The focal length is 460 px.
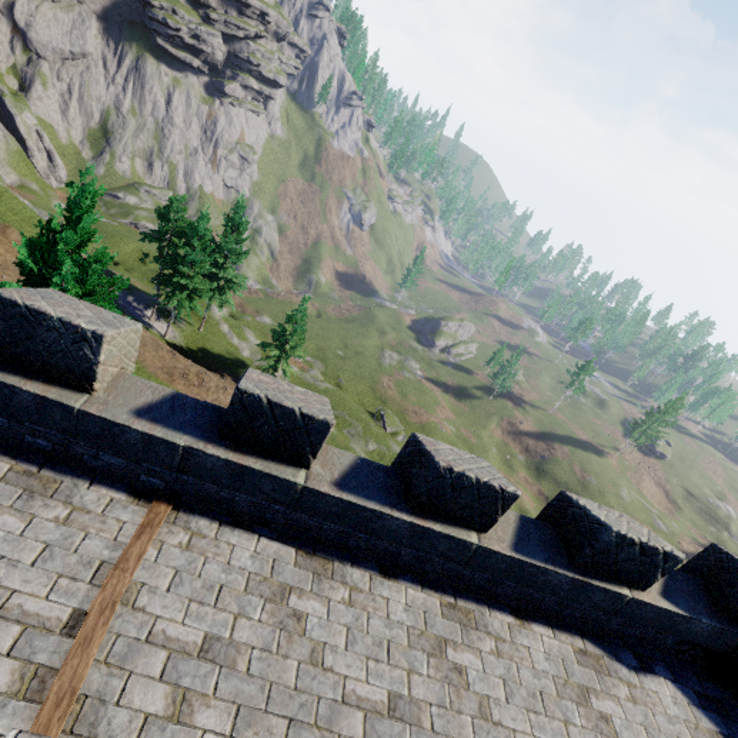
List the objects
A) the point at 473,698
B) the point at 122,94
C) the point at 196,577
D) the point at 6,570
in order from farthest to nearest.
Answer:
1. the point at 122,94
2. the point at 473,698
3. the point at 196,577
4. the point at 6,570

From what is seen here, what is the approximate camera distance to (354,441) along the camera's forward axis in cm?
4889

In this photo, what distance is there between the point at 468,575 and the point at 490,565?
1.27ft

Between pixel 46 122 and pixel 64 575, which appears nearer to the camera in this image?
pixel 64 575

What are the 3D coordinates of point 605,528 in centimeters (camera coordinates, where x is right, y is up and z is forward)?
(344, -232, 694)

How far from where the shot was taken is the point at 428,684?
5898 millimetres

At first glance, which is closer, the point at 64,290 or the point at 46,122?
the point at 64,290

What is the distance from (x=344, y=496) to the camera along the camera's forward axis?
20.7 ft

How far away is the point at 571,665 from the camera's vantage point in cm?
712

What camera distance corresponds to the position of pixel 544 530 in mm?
7674

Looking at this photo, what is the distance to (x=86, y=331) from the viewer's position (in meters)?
5.22

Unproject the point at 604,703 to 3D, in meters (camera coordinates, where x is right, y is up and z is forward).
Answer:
(3.34, -4.75, 6.88)

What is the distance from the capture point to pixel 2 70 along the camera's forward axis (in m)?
56.5

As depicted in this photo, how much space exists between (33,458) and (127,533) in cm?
165

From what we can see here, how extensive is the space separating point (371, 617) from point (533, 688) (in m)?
2.44

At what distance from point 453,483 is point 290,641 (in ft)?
9.29

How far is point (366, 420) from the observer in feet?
176

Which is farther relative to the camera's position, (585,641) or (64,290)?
(64,290)

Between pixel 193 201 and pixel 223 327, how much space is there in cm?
3263

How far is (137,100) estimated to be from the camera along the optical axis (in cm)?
6787

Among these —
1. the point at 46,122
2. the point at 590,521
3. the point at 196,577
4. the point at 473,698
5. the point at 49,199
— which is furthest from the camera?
the point at 46,122

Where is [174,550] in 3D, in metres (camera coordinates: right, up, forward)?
(-2.46, -2.28, 5.73)

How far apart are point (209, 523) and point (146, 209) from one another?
240 feet
